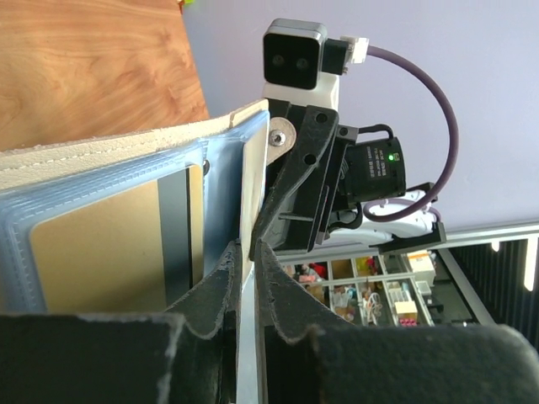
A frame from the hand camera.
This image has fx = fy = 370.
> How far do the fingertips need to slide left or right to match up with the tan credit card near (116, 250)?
Left: 36 mm
